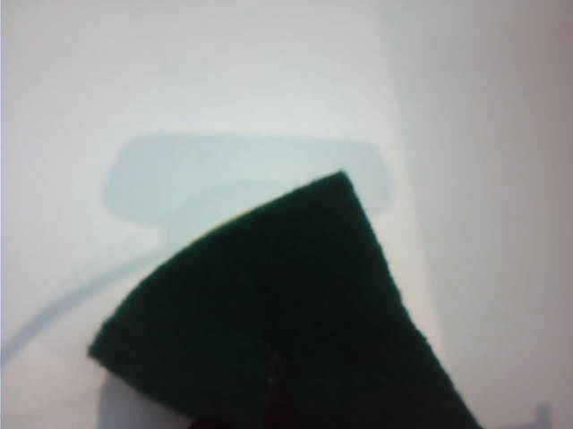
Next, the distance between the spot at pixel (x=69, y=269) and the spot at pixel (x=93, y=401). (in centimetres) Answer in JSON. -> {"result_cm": 3.2}
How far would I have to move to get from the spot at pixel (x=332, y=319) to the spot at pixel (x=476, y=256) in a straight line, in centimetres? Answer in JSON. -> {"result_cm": 6.6}
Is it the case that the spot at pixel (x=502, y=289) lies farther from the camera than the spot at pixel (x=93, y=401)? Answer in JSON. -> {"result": true}
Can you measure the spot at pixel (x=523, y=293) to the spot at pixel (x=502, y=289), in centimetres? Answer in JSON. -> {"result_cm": 0.8}
